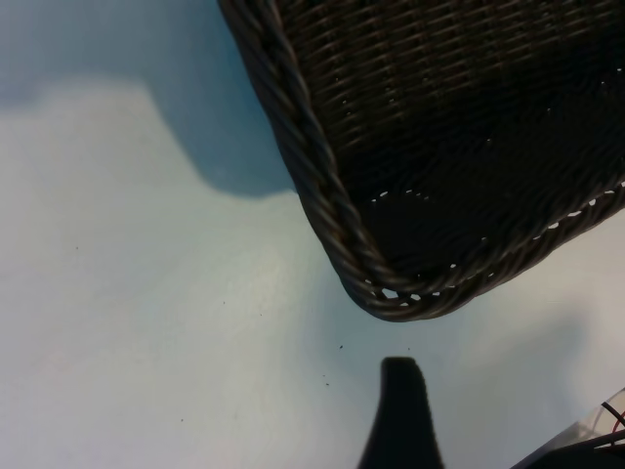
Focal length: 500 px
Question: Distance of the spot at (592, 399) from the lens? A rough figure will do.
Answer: Looks like 348 mm.

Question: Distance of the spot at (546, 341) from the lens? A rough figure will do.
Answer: Looks like 318 mm.

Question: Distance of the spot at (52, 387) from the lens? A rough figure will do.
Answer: Looks like 208 mm.

